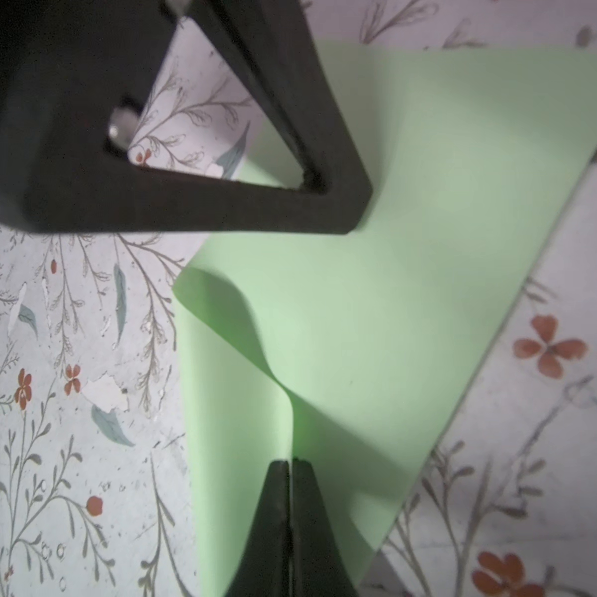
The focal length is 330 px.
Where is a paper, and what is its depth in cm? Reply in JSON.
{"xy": [336, 334], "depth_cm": 9.8}
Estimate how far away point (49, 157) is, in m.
0.046
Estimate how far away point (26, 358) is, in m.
0.184
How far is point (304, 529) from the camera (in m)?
0.068
